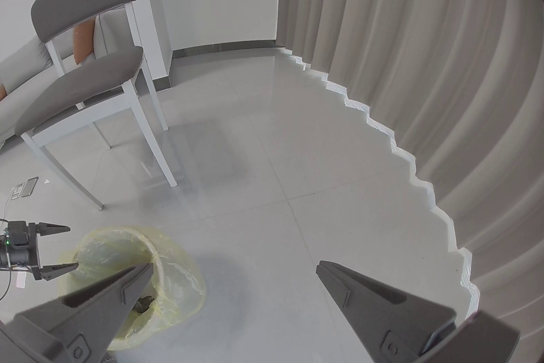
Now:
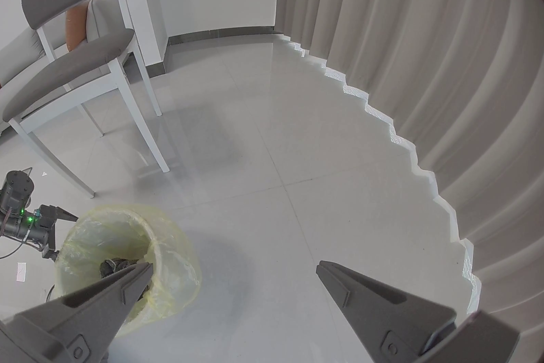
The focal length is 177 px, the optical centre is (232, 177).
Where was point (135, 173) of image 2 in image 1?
[141, 185]
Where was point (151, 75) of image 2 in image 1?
[157, 89]
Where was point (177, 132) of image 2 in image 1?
[183, 146]
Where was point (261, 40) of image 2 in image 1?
[263, 54]
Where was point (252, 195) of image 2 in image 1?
[256, 209]
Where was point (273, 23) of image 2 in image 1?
[274, 36]
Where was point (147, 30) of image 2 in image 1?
[153, 43]
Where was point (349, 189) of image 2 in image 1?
[350, 202]
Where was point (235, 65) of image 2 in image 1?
[238, 80]
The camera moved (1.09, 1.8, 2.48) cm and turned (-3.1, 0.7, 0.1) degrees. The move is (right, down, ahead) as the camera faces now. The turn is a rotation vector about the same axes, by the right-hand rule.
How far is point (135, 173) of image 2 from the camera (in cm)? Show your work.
Same point in image 1: (141, 185)
Lens distortion: too large to triangulate
Depth: about 65.0 cm
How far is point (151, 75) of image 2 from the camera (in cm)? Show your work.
Same point in image 1: (157, 89)
Lens distortion: too large to triangulate
Depth: about 111.6 cm
